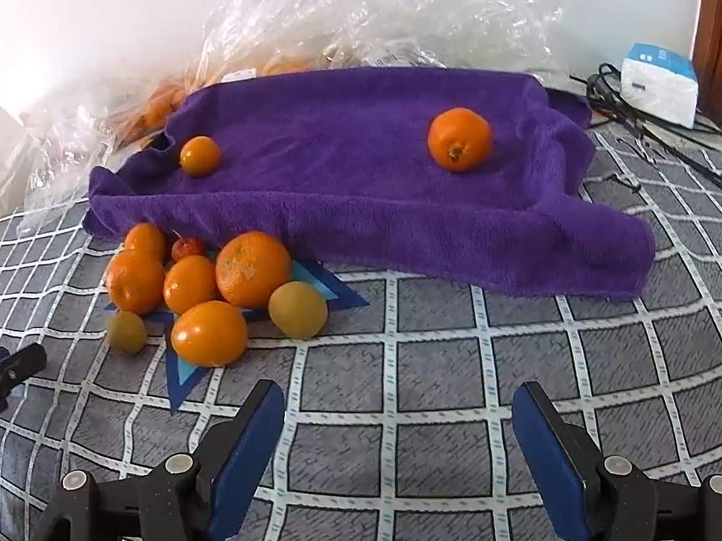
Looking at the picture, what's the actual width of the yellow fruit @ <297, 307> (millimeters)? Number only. 27
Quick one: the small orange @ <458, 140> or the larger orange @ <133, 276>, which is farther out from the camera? small orange
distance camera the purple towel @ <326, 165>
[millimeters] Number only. 269
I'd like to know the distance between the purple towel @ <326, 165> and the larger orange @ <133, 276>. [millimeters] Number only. 154
